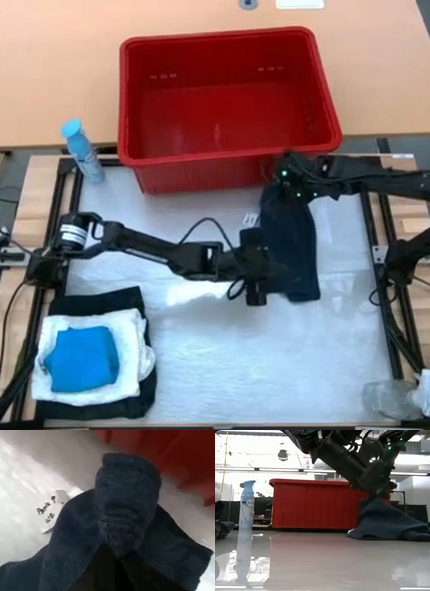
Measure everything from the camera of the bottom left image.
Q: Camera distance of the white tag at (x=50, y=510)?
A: The white tag at (x=50, y=510) has a depth from the camera of 23.6 cm.
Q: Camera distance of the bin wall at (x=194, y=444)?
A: The bin wall at (x=194, y=444) has a depth from the camera of 15.8 cm.
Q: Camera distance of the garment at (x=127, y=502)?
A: The garment at (x=127, y=502) has a depth from the camera of 11.8 cm.
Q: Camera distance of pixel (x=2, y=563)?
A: Pixel (x=2, y=563) has a depth from the camera of 22.5 cm.
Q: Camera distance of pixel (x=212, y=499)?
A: Pixel (x=212, y=499) has a depth from the camera of 21.9 cm.
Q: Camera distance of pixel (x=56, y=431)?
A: Pixel (x=56, y=431) has a depth from the camera of 25.4 cm.
